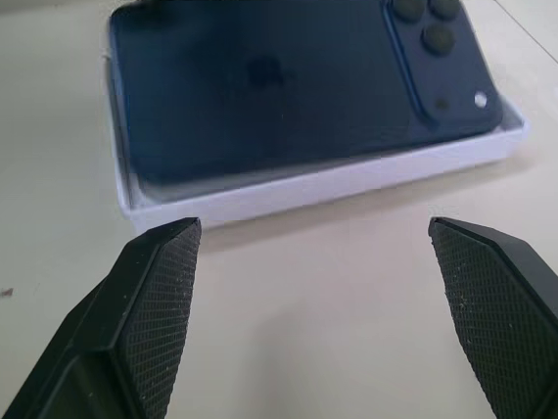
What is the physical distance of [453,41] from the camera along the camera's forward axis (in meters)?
0.186

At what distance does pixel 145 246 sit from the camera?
0.076m

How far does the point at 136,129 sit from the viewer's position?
15.2 cm

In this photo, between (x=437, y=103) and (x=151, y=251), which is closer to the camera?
(x=151, y=251)

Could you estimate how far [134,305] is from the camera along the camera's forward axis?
0.062m

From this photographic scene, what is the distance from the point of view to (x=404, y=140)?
0.169 m

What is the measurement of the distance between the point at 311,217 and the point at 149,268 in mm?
122

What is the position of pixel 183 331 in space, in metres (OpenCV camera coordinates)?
(-0.021, 0.027, 0.086)

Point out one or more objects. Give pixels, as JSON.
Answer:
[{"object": "phone", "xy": [287, 78]}]

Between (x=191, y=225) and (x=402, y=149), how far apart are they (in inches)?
4.43

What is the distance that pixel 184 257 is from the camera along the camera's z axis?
8.7cm

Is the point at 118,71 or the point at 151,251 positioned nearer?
the point at 151,251

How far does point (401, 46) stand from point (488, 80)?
1.89 inches

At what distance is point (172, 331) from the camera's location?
0.077 meters

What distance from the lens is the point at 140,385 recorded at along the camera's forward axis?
0.063 metres

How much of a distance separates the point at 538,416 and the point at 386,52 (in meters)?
0.158

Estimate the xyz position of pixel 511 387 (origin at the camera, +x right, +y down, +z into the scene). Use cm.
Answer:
(4.1, 3.2, 6.8)
